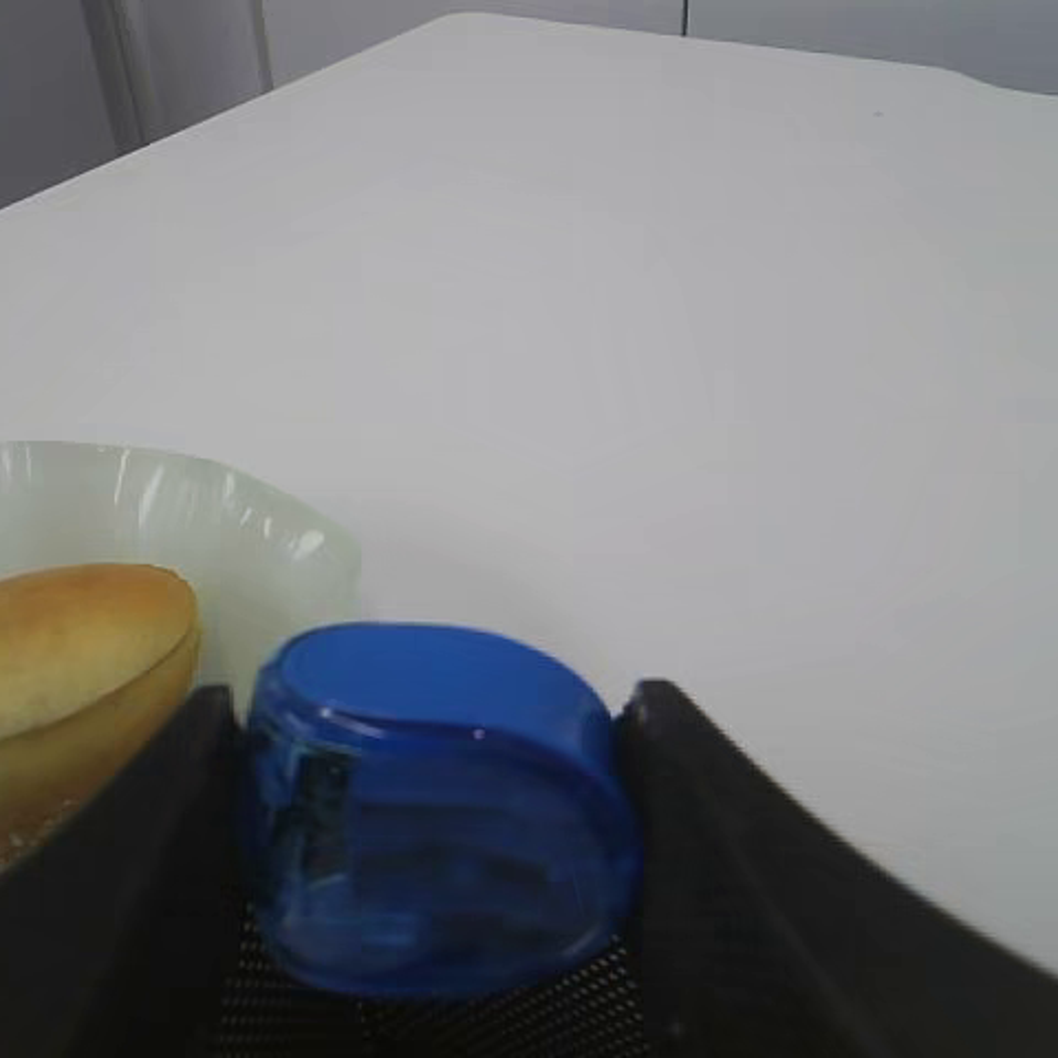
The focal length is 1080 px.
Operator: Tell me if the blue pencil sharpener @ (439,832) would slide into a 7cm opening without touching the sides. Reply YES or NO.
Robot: YES
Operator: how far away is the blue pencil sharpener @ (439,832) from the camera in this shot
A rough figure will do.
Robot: Around 10cm
